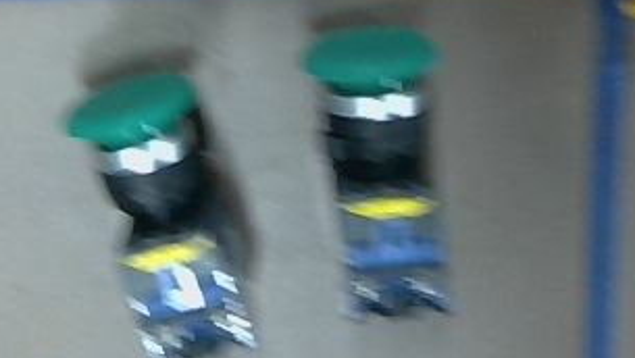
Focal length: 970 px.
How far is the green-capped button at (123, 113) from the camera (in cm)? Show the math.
Actual size: about 3.6 cm
Endpoints: (69, 133), (192, 89)
Size in the image = sqrt((192 - 69)^2 + (133 - 89)^2) = 131 px
Depth = focal length * actual size / size in the image = 970 * 3.6 / 131 = 26.7 cm
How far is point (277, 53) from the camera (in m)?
0.29
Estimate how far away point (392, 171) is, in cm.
26.8
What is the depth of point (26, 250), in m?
0.31
